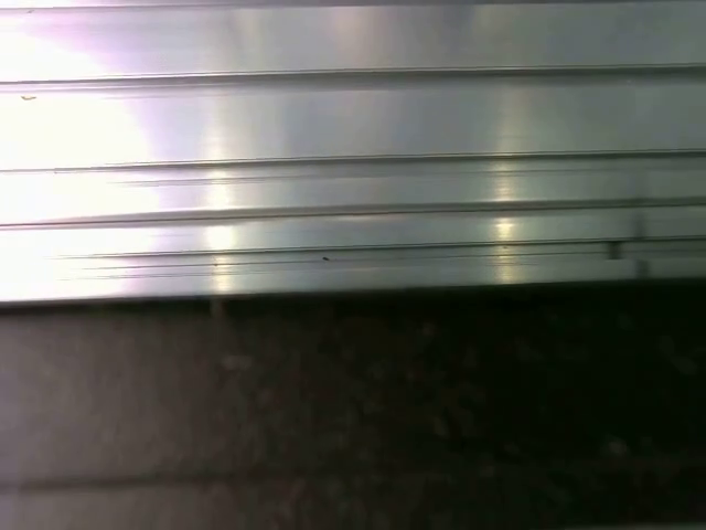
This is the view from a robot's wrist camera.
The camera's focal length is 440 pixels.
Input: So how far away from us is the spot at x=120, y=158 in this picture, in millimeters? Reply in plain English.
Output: In this image, the depth of the spot at x=120, y=158 is roughly 198 millimeters.
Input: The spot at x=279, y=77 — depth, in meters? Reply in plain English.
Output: From where the picture was taken, the spot at x=279, y=77 is about 0.199 meters away.
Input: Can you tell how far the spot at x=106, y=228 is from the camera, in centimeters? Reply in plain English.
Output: From the lens, the spot at x=106, y=228 is about 21.0 centimeters away.
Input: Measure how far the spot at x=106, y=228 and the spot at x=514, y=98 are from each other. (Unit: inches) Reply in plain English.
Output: In the real scene, the spot at x=106, y=228 and the spot at x=514, y=98 are separated by 8.0 inches, point to point.
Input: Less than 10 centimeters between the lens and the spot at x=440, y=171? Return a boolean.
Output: false
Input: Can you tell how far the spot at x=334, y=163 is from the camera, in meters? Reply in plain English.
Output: From the viewpoint of this photo, the spot at x=334, y=163 is 0.201 meters away.
